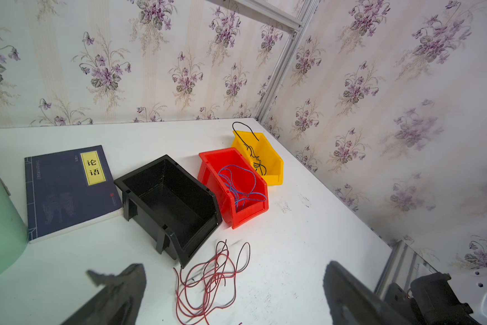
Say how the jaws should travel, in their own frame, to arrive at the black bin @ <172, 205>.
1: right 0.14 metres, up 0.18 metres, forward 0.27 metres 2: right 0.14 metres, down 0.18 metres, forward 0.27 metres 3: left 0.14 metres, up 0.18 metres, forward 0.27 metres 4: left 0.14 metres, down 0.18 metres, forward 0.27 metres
4
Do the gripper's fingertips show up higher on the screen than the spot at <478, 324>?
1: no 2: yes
2
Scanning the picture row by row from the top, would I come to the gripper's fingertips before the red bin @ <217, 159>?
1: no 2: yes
1
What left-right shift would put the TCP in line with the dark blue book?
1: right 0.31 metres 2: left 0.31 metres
2
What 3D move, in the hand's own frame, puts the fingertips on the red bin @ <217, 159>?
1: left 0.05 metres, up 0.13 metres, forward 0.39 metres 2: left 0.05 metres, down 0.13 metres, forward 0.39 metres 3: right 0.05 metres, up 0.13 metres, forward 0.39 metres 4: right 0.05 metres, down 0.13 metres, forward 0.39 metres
2
